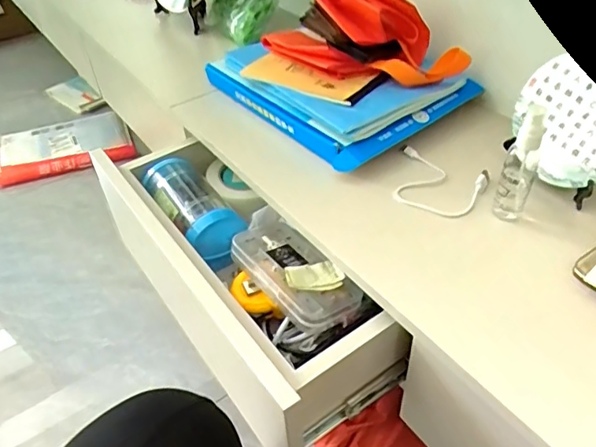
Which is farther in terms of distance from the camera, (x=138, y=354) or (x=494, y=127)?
(x=138, y=354)

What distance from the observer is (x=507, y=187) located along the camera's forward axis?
544mm

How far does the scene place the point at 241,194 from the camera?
792 mm

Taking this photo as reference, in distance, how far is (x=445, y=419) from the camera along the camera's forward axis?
1.708ft

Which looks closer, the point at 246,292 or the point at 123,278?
the point at 246,292

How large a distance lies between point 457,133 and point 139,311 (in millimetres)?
731

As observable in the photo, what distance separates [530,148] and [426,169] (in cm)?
14.3

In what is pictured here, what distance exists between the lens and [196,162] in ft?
2.717

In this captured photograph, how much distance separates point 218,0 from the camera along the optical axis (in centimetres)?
112.0

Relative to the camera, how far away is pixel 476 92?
2.361 feet

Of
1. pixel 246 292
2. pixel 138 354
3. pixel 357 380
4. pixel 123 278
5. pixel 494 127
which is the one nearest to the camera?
pixel 357 380

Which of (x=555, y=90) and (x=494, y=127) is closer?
(x=555, y=90)

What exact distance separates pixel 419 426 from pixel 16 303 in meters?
1.054

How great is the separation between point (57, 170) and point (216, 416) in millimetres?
1936

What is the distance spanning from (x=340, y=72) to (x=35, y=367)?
2.736 feet

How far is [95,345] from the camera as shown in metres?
1.024

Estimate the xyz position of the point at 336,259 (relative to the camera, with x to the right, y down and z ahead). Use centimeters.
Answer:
(4.0, 3.7, 53.3)

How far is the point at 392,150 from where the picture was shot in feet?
2.127

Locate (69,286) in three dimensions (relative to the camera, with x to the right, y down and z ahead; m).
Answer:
(-0.542, 0.149, 1.224)

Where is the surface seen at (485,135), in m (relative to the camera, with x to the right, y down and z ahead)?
(0.241, -0.113, 0.665)

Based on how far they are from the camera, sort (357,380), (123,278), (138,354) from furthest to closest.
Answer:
(123,278) → (138,354) → (357,380)

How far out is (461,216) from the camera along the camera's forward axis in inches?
22.40

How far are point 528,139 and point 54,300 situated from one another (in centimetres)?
108.7
